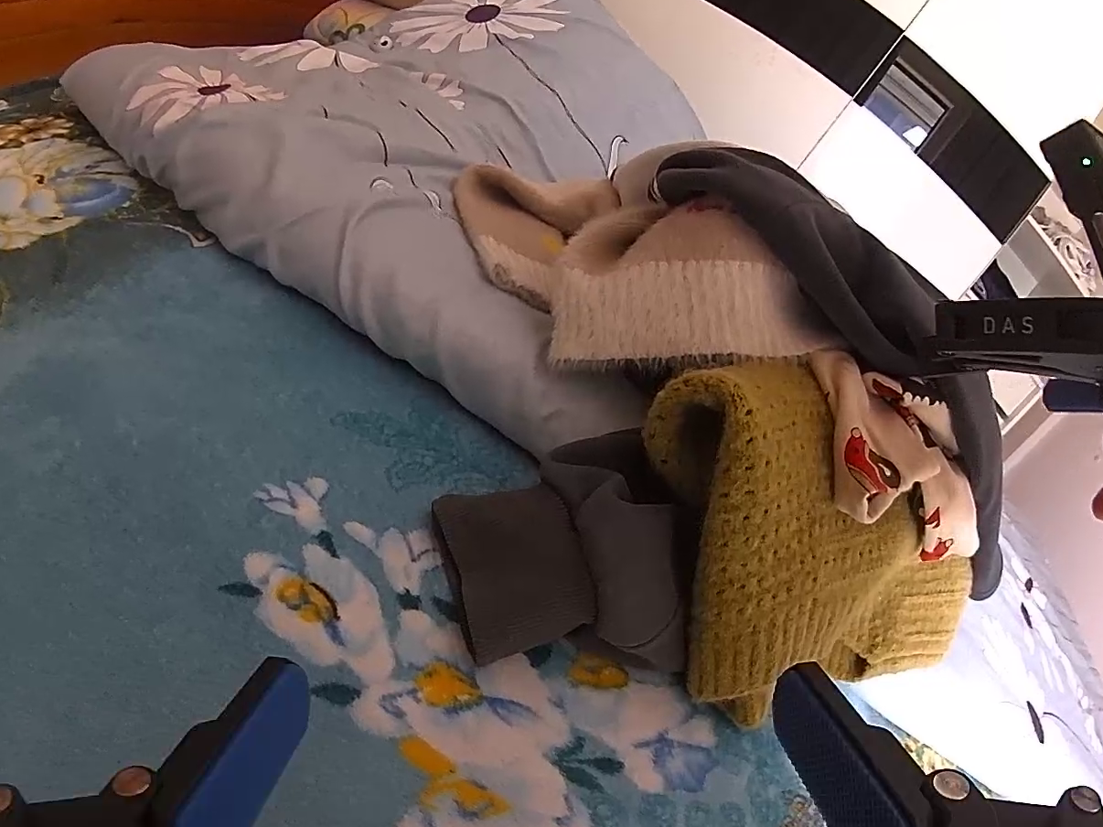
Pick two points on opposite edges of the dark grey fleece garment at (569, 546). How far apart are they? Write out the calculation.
Actual size ≈ 9.4 cm
Endpoints: (547, 457), (596, 651)
Size in the image = √((596 - 547)² + (651 - 457)²) = 200 px
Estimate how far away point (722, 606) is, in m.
0.23
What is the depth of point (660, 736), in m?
0.24
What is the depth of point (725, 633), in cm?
23.6
